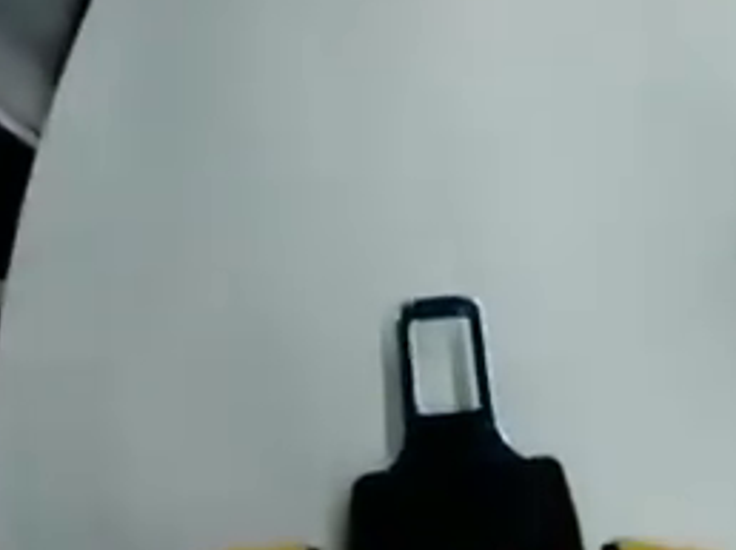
**Question:** distance from camera to the point at (18, 240), in meters? Reply in plain English.
**Answer:** It's 0.182 metres away.

**Question:** distance from camera to the point at (186, 78), in meters? Reply in plain English.
**Answer:** It's 0.204 metres away.

**Question:** distance from camera to the point at (209, 98), in meters? Reply in plain English.
**Answer:** It's 0.199 metres away.

**Question:** distance from camera to the point at (343, 508), in meters? Reply in plain English.
**Answer:** It's 0.140 metres away.

